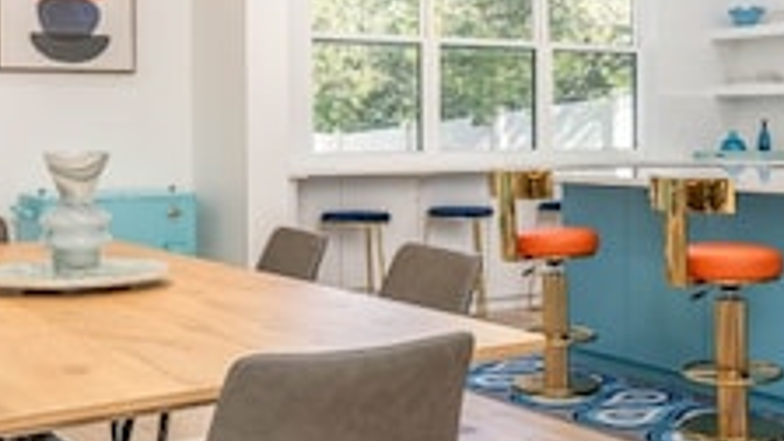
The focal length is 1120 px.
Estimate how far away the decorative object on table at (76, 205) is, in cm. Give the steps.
Endpoints: (75, 151), (76, 274)
Actual size ≈ 29.4 cm
Size in the image = √((76 - 75)² + (274 - 151)²) = 123 px
Distance = focal length × actual size / size in the image = 1120 × 29.4 / 123 = 267.7 cm
